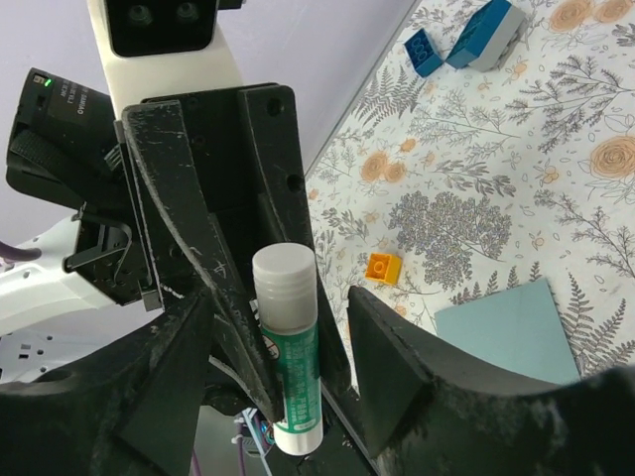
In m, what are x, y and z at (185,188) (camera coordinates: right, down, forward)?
(-0.050, -0.018, 0.158)

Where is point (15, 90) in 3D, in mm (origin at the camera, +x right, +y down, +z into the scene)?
(-398, -194, 531)

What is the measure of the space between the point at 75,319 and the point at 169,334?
747 millimetres

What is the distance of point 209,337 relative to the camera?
0.430 ft

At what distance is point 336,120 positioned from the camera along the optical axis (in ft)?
2.385

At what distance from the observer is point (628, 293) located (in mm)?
347

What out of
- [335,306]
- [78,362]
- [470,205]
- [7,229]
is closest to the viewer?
[78,362]

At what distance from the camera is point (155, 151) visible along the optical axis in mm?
154

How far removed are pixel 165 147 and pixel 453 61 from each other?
1.544ft

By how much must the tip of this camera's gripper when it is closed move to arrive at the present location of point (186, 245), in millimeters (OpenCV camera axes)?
(-34, -17, 4)

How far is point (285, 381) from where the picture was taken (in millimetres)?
145

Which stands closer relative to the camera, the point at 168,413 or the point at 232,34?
the point at 168,413

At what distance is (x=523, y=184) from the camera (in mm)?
439

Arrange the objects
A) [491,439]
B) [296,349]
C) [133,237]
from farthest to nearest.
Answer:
[133,237]
[296,349]
[491,439]

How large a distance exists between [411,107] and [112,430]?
58.8cm

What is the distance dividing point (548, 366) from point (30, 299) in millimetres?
411

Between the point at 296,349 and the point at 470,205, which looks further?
the point at 470,205

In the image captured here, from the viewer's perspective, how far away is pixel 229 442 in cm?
61.4

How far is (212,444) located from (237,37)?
61.7 centimetres

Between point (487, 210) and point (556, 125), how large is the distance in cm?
10.2

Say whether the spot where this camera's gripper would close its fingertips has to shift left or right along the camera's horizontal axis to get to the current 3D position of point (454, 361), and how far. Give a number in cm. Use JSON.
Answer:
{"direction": "right", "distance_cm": 4.0}

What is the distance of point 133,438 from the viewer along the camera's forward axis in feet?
0.218

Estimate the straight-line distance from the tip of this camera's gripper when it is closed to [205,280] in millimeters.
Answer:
27

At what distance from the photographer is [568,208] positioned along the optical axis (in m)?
0.401

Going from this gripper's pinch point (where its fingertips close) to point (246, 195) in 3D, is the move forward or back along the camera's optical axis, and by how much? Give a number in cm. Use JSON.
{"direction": "forward", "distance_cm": 4.0}

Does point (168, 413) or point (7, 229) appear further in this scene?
point (7, 229)

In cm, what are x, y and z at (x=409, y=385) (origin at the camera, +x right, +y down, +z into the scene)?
(1.6, 2.5, 7.5)
